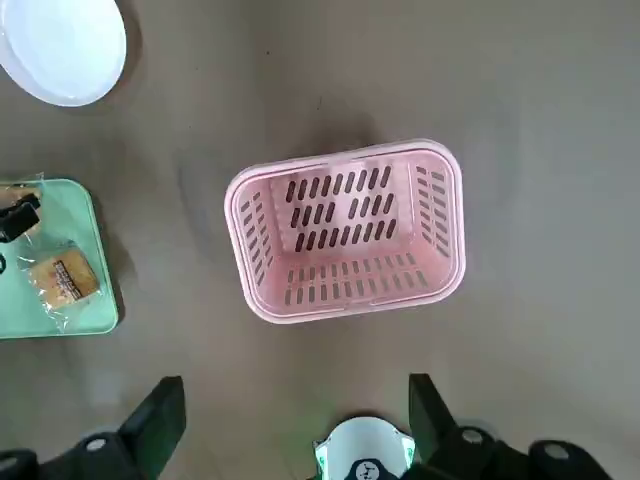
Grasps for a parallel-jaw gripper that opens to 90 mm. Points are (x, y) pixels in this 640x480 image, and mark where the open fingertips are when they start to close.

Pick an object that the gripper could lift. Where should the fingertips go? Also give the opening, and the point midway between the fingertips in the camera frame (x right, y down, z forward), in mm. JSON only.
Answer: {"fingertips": [[334, 142], [338, 171]], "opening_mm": 34, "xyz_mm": [18, -100, 456]}

